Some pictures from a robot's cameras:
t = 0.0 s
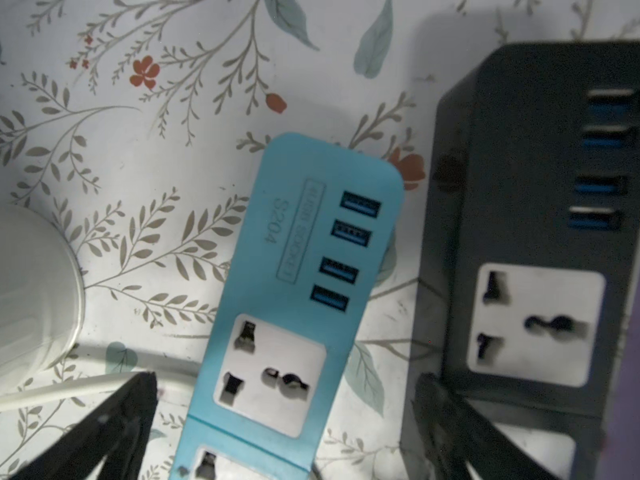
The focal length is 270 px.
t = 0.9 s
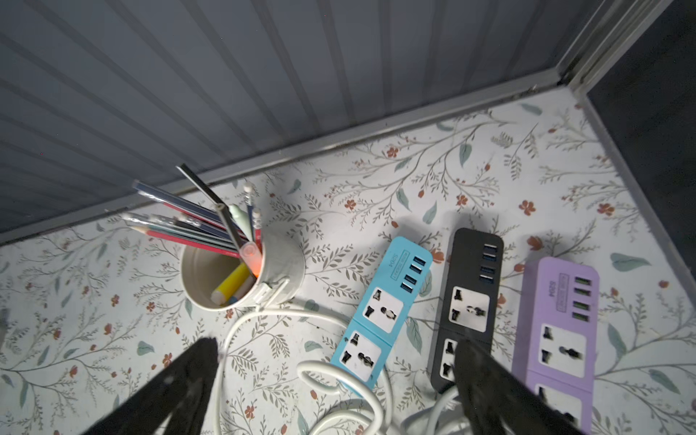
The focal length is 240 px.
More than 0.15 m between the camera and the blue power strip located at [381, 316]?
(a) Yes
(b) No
a
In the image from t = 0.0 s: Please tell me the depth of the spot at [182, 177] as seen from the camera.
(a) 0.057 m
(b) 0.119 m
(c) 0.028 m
b
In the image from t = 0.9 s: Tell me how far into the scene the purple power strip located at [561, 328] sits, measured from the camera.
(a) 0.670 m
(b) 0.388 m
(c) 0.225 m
c
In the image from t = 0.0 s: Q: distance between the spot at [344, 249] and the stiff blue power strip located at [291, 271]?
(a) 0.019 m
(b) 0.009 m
a
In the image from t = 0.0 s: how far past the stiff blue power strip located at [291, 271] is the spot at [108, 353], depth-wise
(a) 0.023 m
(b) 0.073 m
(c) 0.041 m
c
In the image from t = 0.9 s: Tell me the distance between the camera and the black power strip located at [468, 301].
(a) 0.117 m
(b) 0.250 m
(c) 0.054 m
b
